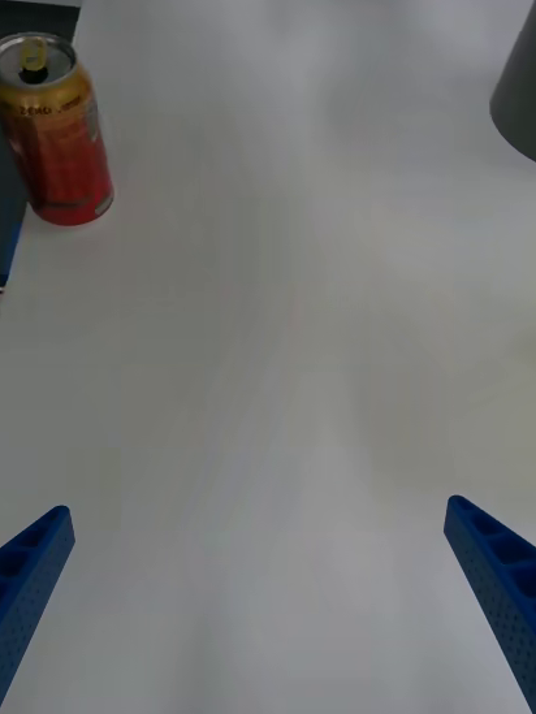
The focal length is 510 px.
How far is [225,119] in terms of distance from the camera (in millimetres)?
501

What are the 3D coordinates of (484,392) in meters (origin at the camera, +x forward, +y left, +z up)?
(0.403, -0.170, -0.028)

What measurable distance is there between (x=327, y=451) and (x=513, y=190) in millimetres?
350

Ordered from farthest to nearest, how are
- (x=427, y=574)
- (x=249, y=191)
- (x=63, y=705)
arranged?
(x=249, y=191), (x=427, y=574), (x=63, y=705)

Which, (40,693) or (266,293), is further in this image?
(266,293)

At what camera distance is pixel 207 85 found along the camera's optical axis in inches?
20.49

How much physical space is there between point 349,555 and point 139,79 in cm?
47.9

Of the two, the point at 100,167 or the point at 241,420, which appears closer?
the point at 241,420

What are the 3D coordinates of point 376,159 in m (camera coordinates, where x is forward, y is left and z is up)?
(0.512, -0.108, 0.196)

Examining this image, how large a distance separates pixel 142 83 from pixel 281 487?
0.42 meters

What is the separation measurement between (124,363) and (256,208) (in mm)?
186

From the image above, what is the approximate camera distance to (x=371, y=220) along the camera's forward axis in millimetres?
471

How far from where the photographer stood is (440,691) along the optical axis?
30.0 centimetres

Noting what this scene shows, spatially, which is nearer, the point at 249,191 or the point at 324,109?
the point at 249,191

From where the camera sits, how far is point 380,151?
1.699 feet

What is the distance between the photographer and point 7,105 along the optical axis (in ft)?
1.11

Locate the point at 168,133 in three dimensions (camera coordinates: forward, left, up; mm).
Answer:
(480, 93, 209)

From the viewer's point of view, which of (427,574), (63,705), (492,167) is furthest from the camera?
(492,167)

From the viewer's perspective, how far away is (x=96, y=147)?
0.39 m

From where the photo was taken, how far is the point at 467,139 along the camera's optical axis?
1.793ft

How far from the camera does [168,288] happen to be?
40.0 cm

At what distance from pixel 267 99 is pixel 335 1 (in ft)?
0.72

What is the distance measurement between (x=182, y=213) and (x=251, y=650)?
0.33 m
